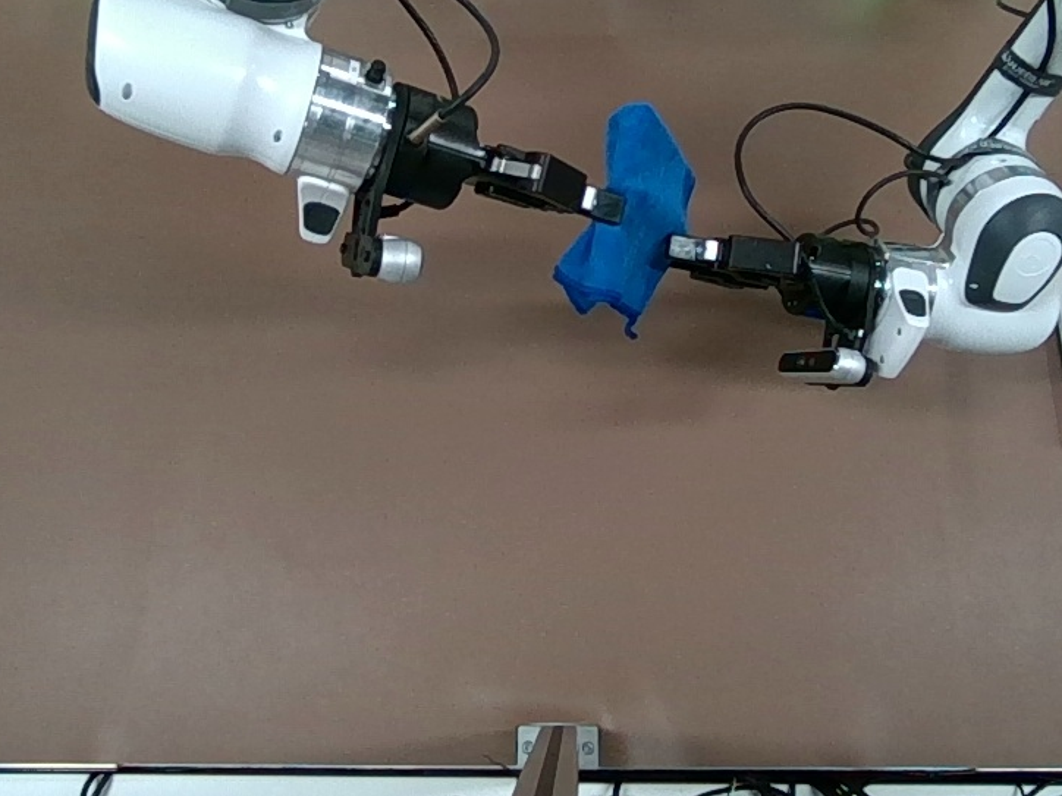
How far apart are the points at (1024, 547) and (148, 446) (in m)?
0.972
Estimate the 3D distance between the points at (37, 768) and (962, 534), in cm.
99.6
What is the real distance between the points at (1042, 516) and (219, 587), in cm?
89.3
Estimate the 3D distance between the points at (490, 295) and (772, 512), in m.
0.404
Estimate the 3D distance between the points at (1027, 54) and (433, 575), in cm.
76.8
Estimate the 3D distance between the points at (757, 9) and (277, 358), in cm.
76.6
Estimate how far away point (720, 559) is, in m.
1.029
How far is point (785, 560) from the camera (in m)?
1.027
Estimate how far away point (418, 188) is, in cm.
63.0
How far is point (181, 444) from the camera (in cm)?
108.7
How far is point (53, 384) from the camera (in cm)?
111.8
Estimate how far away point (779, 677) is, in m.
0.985
